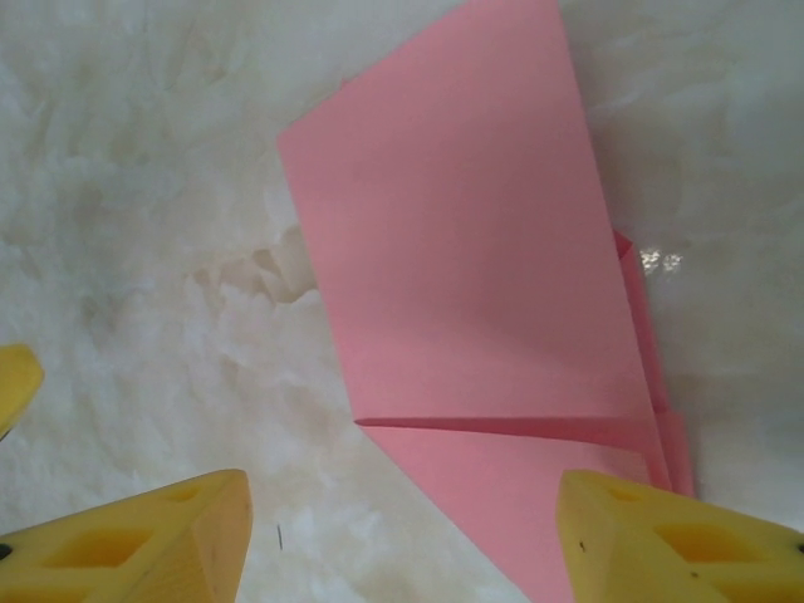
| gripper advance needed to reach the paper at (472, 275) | 0.055 m. |
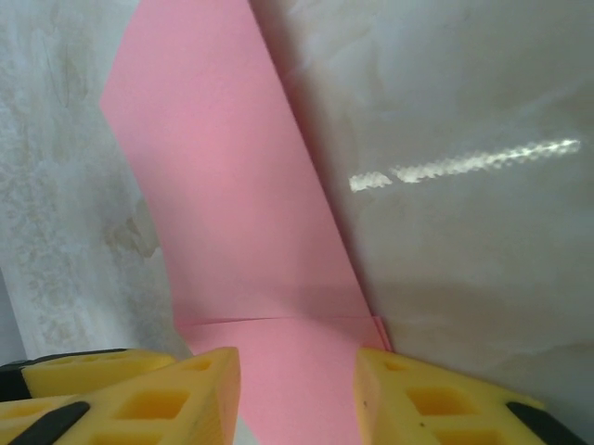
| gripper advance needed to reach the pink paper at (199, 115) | 0.051 m. |
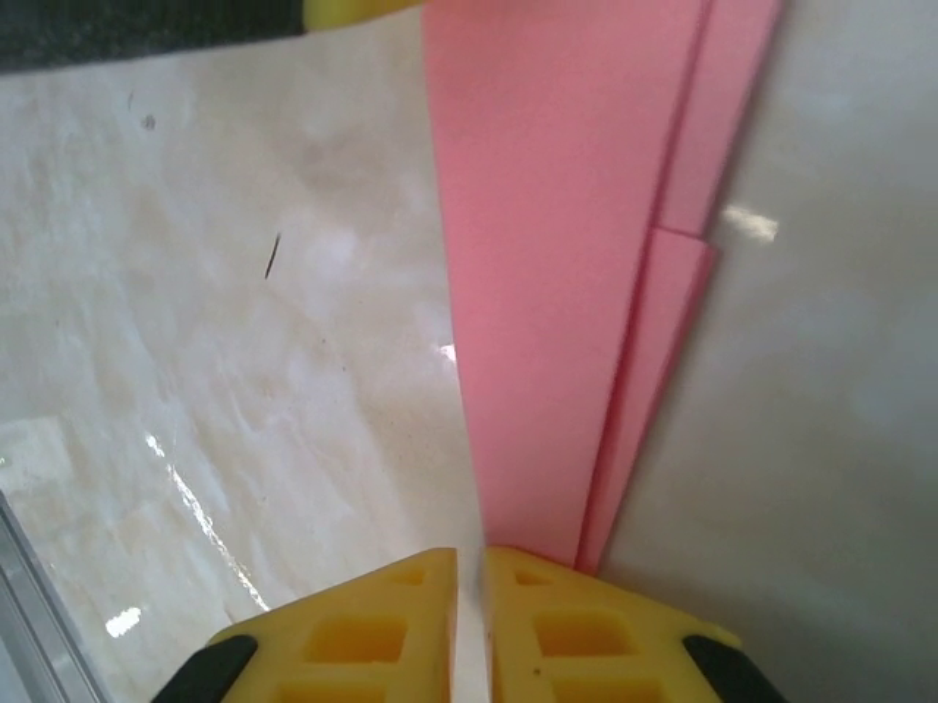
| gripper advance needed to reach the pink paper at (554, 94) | 0.015 m. |
